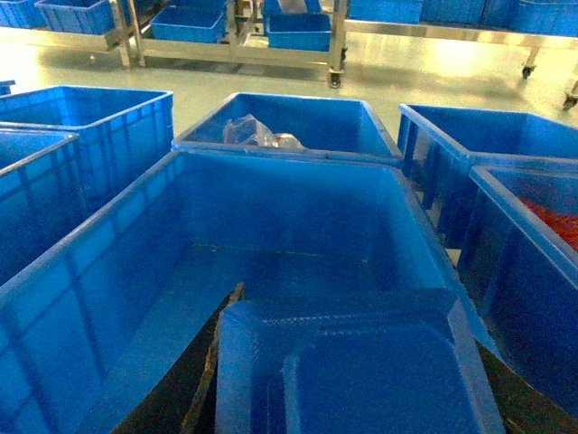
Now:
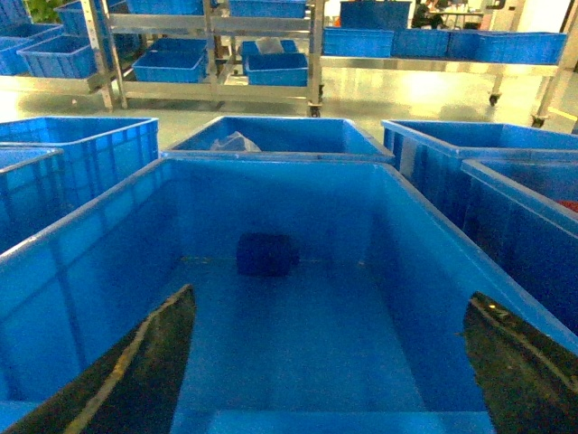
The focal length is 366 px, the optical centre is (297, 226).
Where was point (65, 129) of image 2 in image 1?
[82, 99]
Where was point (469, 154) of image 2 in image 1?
[479, 159]
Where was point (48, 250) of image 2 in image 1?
[62, 263]
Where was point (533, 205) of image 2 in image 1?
[531, 231]
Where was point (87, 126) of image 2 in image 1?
[103, 97]
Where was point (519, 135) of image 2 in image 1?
[542, 129]
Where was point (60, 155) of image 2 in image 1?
[77, 141]
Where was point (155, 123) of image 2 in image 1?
[171, 97]
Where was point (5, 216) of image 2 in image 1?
[27, 204]
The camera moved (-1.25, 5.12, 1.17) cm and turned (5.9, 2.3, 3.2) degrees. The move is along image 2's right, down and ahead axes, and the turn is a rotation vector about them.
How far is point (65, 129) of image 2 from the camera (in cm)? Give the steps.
Match in image 1: (82, 99)
Lens distortion: small
Without the rotation = (82, 99) rotated by (-5.9, -2.3, -3.2) degrees = (62, 150)
Shift in y = 150 - 129 = 21 px
Pixels from centre = 150 - 226 = -76 px
Depth = (focal length * move down - pixels from centre * move ahead) / shift = (366 * 5.12 - (-76) * 1.17) / 21 = (1873.92 - (-88.92)) / 21 = 1962.84 / 21 = 93.5 cm
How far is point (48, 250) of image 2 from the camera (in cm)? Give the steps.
Match in image 1: (62, 263)
Lens distortion: small
Without the rotation = (62, 263) rotated by (-5.9, -2.3, -3.2) degrees = (40, 317)
Shift in y = 317 - 250 = 67 px
Pixels from centre = 317 - 226 = 91 px
Depth = (focal length * move down - pixels from centre * move ahead) / shift = (366 * 5.12 - 91 * 1.17) / 67 = (1873.92 - 106.47) / 67 = 1767.45 / 67 = 26.4 cm
